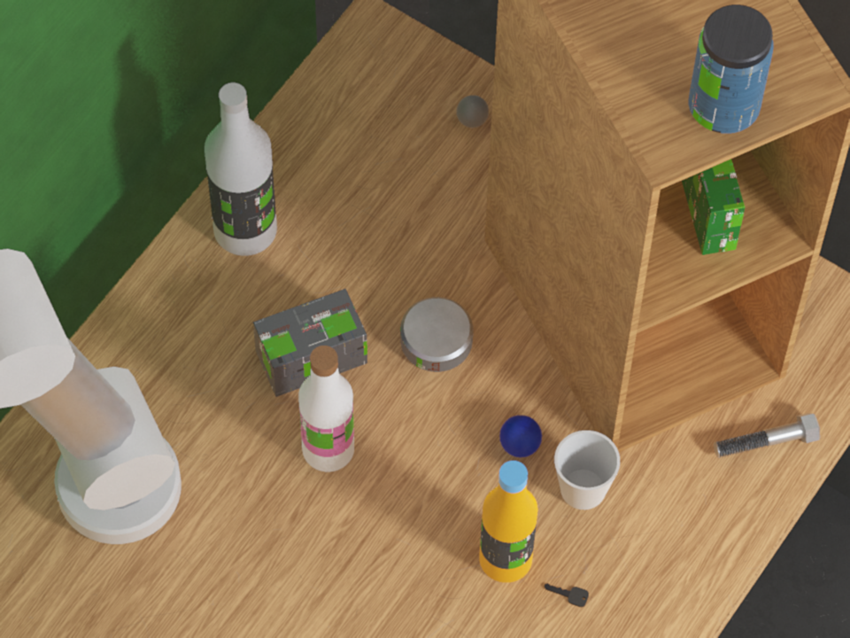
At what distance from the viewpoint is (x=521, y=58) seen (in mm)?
2968

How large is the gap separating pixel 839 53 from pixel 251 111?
0.797 meters

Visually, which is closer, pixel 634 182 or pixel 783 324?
pixel 634 182

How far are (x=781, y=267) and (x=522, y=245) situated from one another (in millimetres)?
344

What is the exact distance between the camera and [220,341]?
3.345 meters

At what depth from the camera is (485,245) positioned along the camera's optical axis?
340.8 cm

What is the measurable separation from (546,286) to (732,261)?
10.66 inches

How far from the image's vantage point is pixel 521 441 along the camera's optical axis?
3241 mm

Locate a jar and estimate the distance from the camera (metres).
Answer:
(730, 69), 2.665 metres

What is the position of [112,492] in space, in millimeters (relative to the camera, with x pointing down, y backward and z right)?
(189, -3115, -342)

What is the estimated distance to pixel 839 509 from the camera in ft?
13.921

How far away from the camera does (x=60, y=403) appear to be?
292.6cm

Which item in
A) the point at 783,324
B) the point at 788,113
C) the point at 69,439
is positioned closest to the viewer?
the point at 788,113

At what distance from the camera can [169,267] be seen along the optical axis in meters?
3.390

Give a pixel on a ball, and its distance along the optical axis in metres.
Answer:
[521, 436], 3.241 metres

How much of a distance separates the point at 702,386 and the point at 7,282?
0.905 metres

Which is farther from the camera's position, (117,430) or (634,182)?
(117,430)

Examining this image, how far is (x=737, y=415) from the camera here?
3.307 m

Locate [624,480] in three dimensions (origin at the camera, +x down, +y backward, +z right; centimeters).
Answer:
(18.5, -326.8, 22.9)
